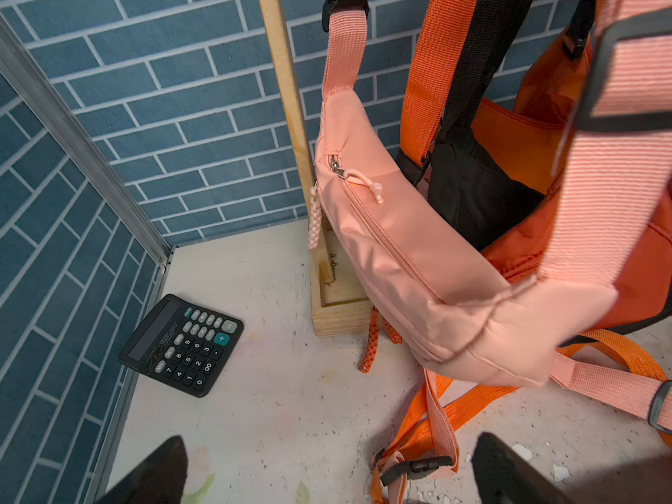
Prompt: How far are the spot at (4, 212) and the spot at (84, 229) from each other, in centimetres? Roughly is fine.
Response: approx. 11 cm

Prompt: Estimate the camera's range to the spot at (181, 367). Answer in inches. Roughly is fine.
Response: approx. 16 in

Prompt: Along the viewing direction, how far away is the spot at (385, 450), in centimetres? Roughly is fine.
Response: approx. 31 cm

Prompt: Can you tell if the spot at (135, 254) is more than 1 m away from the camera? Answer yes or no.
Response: no

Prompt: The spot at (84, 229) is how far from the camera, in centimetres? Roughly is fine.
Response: approx. 48 cm

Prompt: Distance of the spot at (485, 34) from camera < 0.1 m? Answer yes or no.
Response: no

